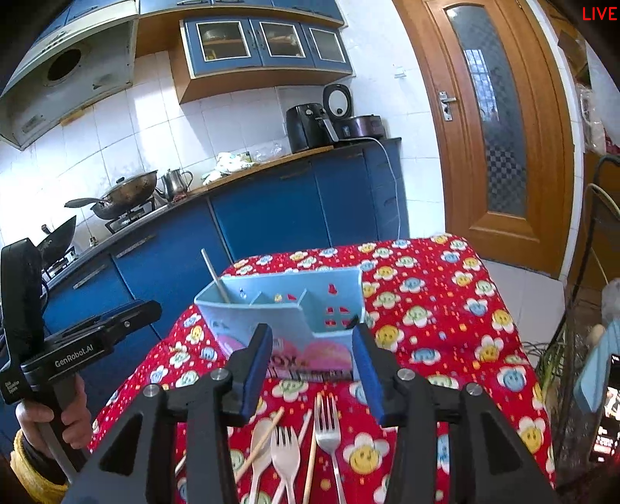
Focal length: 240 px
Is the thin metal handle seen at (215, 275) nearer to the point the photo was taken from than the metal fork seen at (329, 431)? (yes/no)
no

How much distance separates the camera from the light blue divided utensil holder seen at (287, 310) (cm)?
20.9 centimetres

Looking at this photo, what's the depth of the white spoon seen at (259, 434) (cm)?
19.1 centimetres

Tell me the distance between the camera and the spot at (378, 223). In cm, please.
135.0 centimetres

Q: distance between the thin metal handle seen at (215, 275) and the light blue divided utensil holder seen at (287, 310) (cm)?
14.1 centimetres

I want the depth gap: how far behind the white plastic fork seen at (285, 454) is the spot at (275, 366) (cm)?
9.1 centimetres

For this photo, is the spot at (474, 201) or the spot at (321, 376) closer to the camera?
the spot at (321, 376)

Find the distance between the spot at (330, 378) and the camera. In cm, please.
24.5 centimetres

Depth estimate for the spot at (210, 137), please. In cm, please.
108.0 centimetres

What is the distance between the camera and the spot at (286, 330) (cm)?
22.2 centimetres

